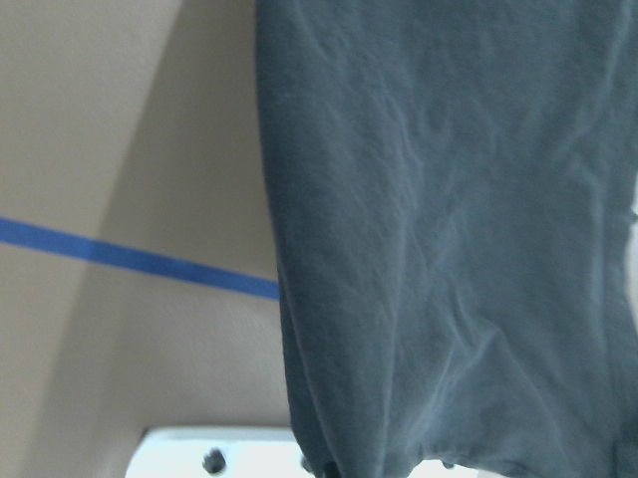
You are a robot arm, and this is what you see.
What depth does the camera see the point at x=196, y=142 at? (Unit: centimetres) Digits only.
21.9
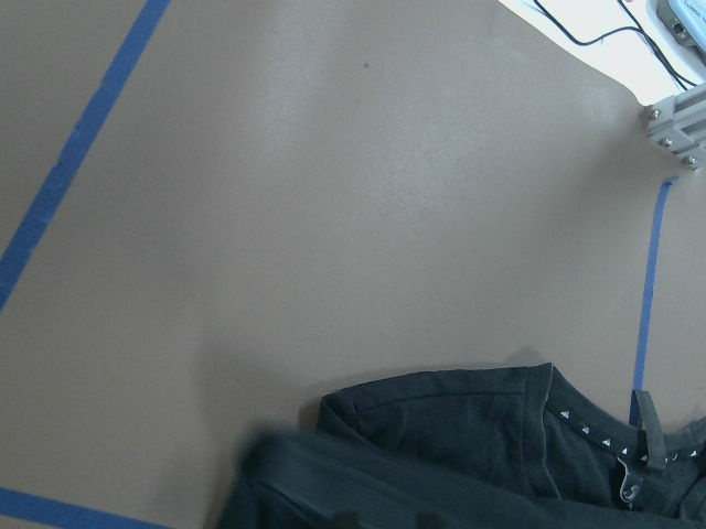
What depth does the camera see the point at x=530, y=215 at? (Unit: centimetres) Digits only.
36.6
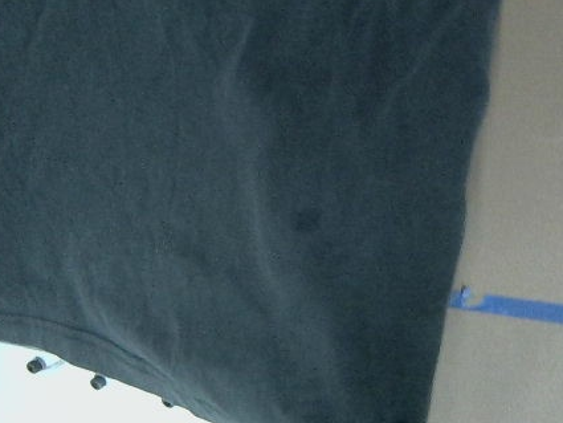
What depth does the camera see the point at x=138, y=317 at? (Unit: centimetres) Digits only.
30.8
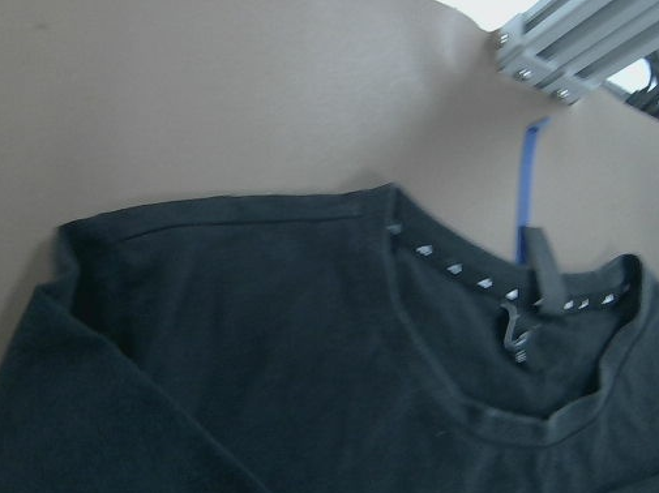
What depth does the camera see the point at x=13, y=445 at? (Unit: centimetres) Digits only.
22.2
